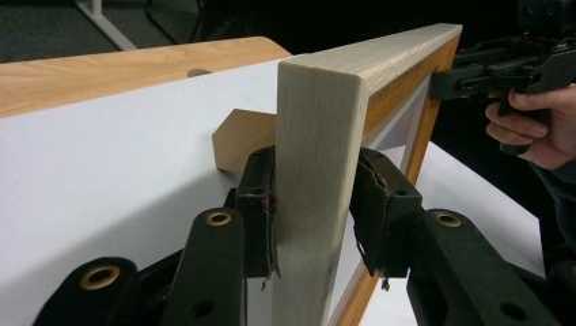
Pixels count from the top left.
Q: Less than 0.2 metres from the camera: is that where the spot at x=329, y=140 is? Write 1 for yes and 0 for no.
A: 1
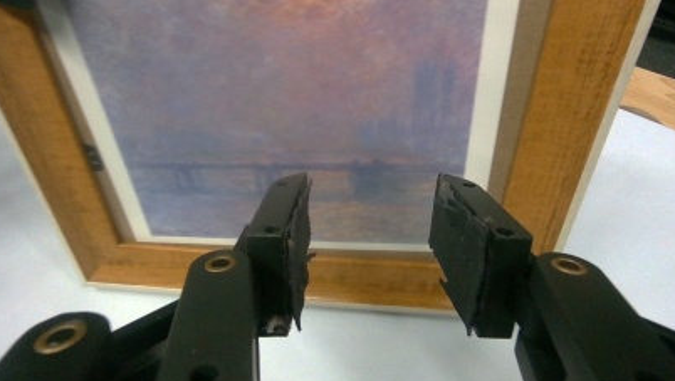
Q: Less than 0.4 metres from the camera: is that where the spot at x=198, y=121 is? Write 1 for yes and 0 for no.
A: 1
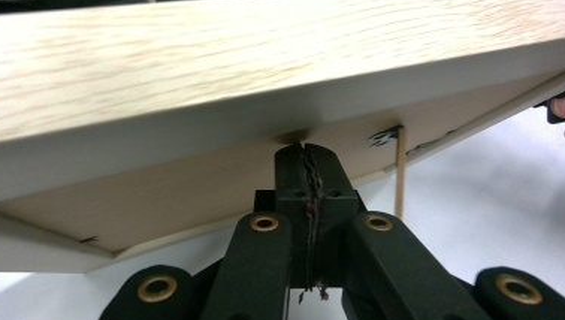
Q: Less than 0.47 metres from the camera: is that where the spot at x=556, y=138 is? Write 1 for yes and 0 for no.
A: 1
